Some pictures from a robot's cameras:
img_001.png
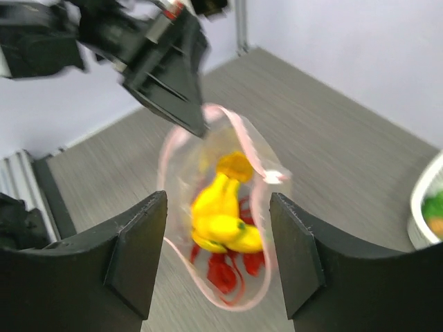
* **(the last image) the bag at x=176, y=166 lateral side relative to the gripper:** left
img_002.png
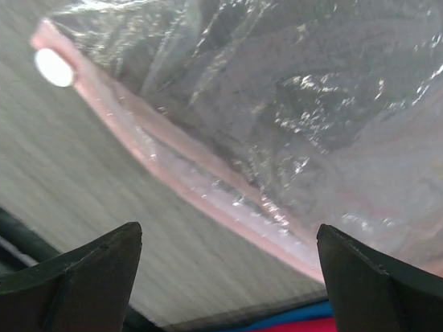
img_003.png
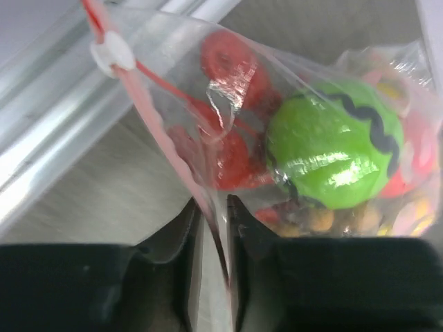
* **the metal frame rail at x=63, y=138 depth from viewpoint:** 200 mm
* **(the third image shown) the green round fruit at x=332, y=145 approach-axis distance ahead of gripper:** 40 mm
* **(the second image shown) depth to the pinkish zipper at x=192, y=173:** 177 mm
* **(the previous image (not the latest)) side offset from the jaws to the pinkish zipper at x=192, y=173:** left by 20 mm
